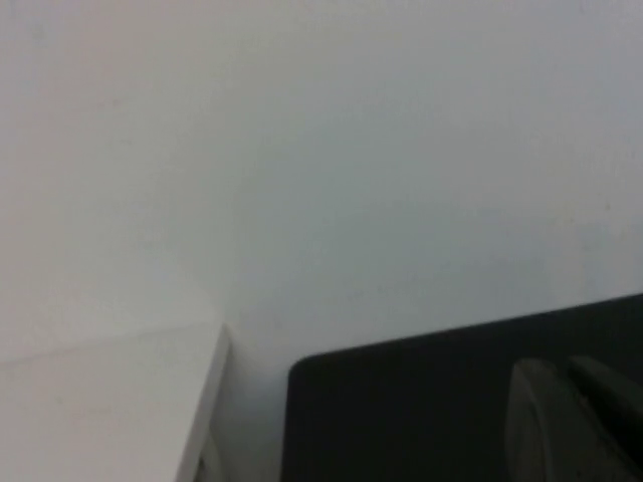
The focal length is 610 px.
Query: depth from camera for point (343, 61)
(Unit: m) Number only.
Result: 0.634
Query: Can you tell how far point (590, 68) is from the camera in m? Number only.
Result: 0.637
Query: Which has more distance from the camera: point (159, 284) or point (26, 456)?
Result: point (159, 284)
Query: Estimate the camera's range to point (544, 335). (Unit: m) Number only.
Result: 0.716
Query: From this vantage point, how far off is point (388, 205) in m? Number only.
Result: 0.701
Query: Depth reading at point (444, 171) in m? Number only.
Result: 0.684
